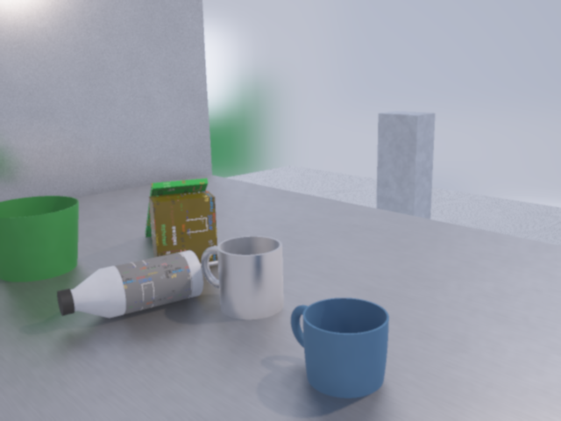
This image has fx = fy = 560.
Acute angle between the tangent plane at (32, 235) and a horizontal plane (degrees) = 83
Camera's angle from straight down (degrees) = 76
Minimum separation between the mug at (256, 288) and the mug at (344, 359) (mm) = 90
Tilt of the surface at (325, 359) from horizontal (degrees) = 88
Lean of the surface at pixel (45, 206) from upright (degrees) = 6
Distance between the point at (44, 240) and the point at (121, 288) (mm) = 207
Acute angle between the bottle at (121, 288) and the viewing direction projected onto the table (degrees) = 58
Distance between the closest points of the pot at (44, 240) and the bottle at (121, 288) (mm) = 149
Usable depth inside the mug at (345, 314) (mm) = 62
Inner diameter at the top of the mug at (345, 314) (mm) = 77
